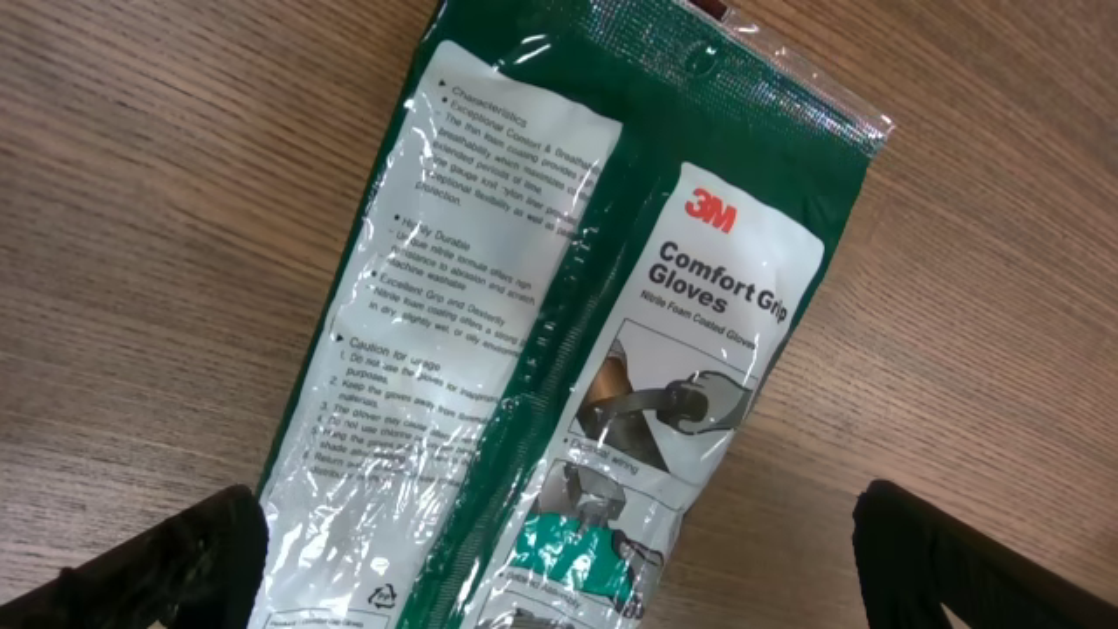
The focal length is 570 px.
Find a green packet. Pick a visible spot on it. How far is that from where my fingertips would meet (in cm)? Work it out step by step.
Where the fingertips would meet: pixel (554, 516), depth ≈ 9.5 cm
Green packet: pixel (626, 154), depth ≈ 15.2 cm
Ahead = object depth − fingertip depth = 15.2 − 9.5 = 5.7 cm
Right of the fingertips ≈ 1.9 cm
Down from the fingertips ≈ -7.7 cm
Total distance = √(ahead² + right² + down²) = √(5.7² + 1.9² + (-7.7)²) = 9.8 cm
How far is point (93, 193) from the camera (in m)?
0.135
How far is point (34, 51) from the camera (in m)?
0.127
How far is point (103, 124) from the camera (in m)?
0.133
